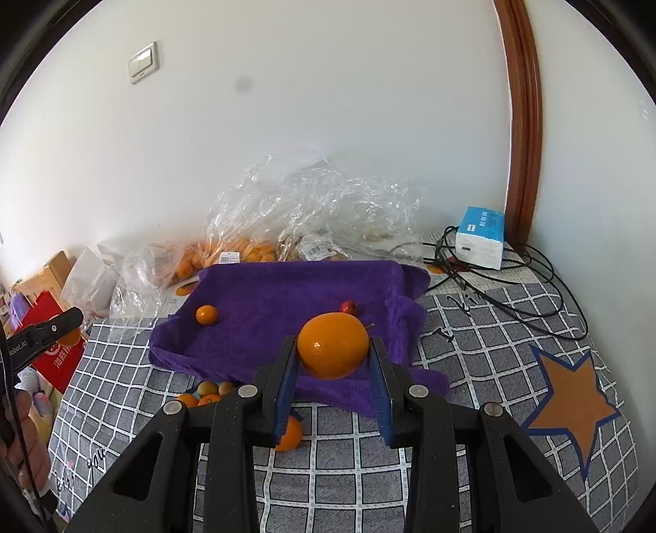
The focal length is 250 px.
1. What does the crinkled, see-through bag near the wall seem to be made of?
Clear plastic
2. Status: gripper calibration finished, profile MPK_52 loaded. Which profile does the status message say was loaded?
MPK_52
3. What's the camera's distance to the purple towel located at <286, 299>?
about 38 cm
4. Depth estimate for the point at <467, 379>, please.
about 23 cm
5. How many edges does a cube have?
Twelve edges
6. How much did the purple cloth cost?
I can't tell the price of the cloth from the photo.
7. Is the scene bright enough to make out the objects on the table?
Yes, the scene is well lit and the objects are easy to see.
